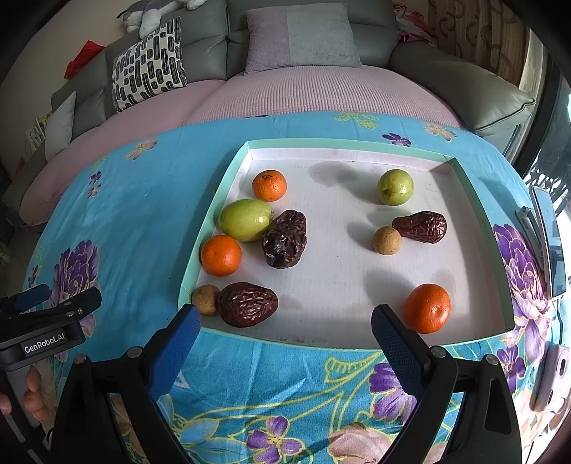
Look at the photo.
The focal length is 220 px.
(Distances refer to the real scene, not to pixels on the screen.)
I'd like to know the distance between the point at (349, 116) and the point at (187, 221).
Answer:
32.5 centimetres
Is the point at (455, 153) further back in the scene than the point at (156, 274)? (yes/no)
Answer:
Yes
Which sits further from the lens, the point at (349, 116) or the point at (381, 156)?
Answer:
The point at (349, 116)
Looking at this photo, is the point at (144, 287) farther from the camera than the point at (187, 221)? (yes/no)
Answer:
No
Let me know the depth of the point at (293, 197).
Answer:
23.6 centimetres
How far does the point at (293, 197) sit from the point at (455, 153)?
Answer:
30.6 centimetres
